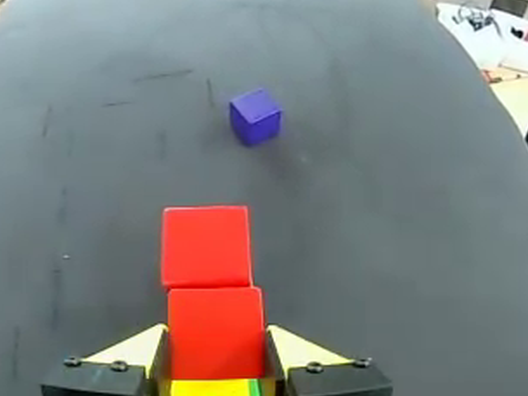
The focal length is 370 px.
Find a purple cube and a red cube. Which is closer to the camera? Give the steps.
Purple cube: at (255, 111), depth ≈ 28.3 cm
Red cube: at (217, 324), depth ≈ 10.8 cm
Comparison: 10.8 < 28.3
Closer to the camera: red cube
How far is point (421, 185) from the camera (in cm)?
27.4
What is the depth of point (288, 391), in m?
0.073
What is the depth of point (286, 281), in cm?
24.2
